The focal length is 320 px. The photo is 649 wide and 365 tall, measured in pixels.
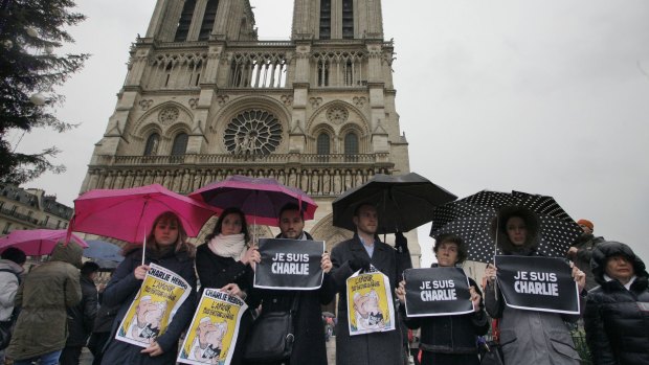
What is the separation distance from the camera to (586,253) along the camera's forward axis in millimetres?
3686

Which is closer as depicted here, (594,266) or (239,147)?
(594,266)

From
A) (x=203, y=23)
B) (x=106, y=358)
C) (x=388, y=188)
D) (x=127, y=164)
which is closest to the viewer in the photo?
(x=106, y=358)

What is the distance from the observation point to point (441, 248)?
120 inches

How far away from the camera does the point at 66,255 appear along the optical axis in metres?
3.63

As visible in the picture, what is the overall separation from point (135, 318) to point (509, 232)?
10.6 ft

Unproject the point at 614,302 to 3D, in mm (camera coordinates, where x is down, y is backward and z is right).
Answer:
(970, -2568, 2340)

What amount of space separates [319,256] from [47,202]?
4367cm

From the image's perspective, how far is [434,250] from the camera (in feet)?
10.1

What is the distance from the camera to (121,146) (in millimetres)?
18125

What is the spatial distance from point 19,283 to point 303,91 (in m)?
16.9

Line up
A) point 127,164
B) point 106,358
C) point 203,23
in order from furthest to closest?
point 203,23, point 127,164, point 106,358

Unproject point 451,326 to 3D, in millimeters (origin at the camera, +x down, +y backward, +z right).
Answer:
(1182, -2609, 1041)

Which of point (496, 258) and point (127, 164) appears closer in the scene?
point (496, 258)

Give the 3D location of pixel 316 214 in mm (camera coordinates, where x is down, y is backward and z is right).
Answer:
(1547, -15203, -374)

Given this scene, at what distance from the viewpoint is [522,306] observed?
245cm

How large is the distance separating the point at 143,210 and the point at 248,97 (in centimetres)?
1767

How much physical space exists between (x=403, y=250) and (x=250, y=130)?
17.6m

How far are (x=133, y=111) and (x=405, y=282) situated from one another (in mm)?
21371

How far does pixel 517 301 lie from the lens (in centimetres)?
249

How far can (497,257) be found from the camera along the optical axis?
265 centimetres

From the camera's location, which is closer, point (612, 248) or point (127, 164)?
point (612, 248)

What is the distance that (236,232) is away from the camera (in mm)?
2961
